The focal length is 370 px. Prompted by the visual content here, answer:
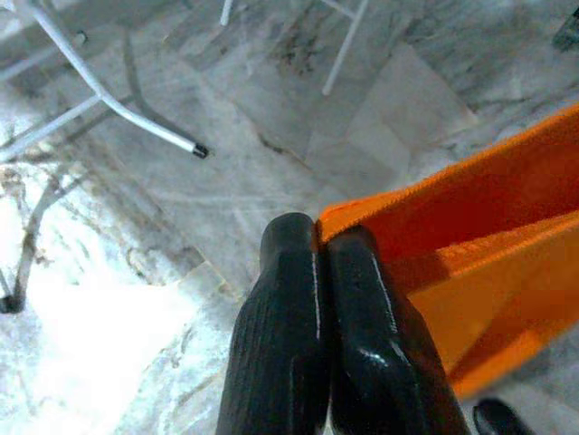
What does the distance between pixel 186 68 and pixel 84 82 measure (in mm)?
276

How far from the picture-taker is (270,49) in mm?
1014

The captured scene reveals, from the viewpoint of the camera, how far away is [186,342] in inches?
27.24

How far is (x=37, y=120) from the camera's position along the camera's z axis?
925 millimetres

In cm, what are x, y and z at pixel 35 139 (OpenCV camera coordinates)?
(-52.1, -15.8, 73.7)

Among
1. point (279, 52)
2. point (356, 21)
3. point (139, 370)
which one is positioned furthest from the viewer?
point (279, 52)

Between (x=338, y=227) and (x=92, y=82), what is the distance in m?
0.829

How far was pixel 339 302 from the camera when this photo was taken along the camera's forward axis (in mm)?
64

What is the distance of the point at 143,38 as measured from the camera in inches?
41.42

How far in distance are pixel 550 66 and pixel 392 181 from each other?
1.906 ft

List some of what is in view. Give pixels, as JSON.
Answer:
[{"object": "orange T-shirt", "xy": [469, 226]}]

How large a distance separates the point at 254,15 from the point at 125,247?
768 mm

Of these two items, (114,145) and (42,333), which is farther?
(114,145)

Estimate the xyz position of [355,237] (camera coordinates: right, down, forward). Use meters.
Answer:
(0.013, 0.004, 0.078)

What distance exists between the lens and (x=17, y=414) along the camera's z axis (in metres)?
0.646

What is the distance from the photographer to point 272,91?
0.944 m

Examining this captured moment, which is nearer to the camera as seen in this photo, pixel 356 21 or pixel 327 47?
pixel 356 21

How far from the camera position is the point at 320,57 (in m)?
0.995
